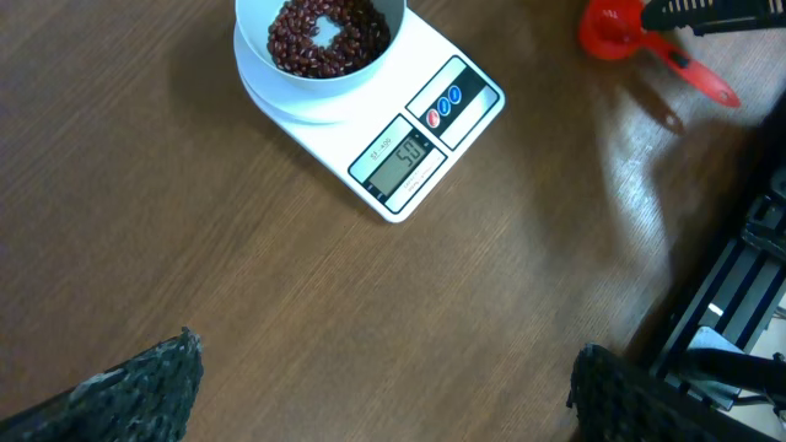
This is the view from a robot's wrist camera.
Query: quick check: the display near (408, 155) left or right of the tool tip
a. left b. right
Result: b
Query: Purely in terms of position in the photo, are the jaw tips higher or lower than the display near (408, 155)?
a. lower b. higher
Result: a
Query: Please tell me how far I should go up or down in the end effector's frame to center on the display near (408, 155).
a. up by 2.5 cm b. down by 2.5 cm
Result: b
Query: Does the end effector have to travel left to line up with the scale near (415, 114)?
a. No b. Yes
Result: a
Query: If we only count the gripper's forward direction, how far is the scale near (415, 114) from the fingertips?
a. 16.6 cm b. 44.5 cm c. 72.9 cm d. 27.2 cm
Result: d
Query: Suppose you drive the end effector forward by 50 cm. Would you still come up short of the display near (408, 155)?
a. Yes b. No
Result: b
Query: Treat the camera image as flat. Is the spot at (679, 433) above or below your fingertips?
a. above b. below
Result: b
